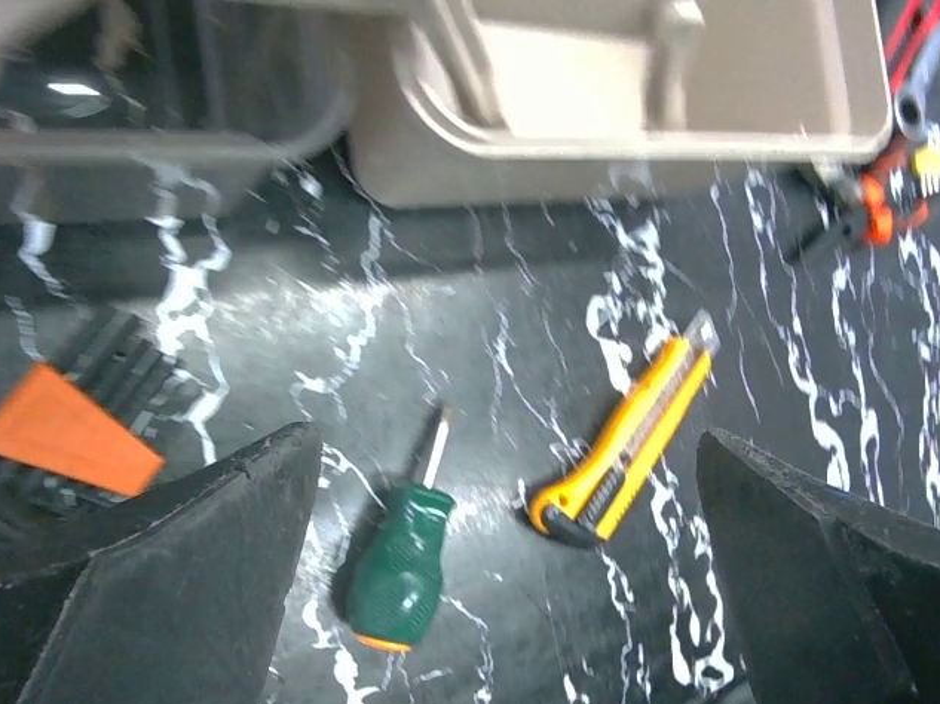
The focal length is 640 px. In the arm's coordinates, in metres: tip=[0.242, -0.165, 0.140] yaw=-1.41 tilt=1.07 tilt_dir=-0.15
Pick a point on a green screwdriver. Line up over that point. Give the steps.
Green screwdriver: pixel (398, 578)
Where the gripper would land: (356, 436)
Gap right in the picture ≈ 0.009 m
Gap up in the picture ≈ -0.051 m
Picture right, in the arm's axes = (cos(yaw), sin(yaw)) = (cos(-1.41), sin(-1.41)) = (0.160, -0.987)
Picture up, in the arm's axes = (-sin(yaw), cos(yaw)) = (0.987, 0.160)
Move = gap right · picture right + gap up · picture up = 0.009 · (0.160, -0.987) + (-0.051) · (0.987, 0.160) = (-0.049, -0.017) m
Target = tip + move = (0.242, -0.165) + (-0.049, -0.017) = (0.193, -0.182) m
Distance to move = √((-0.049)² + (-0.017)²) = 0.052 m
Already lined up (within 0.02 m)? 0.052 ≥ 0.02, so no
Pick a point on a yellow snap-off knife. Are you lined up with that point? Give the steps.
Yellow snap-off knife: pixel (576, 508)
Where the gripper would land: (356, 436)
Gap right in the picture ≈ 0.096 m
Gap up in the picture ≈ -0.032 m
Picture right, in the arm's axes = (cos(yaw), sin(yaw)) = (cos(-1.41), sin(-1.41)) = (0.160, -0.987)
Picture up, in the arm's axes = (-sin(yaw), cos(yaw)) = (0.987, 0.160)
Move = gap right · picture right + gap up · picture up = 0.096 · (0.160, -0.987) + (-0.032) · (0.987, 0.160) = (-0.016, -0.100) m
Target = tip + move = (0.242, -0.165) + (-0.016, -0.100) = (0.226, -0.265) m
Distance to move = √((-0.016)² + (-0.100)²) = 0.101 m
Lined up (within 0.02 m)? 0.101 ≥ 0.02, so no
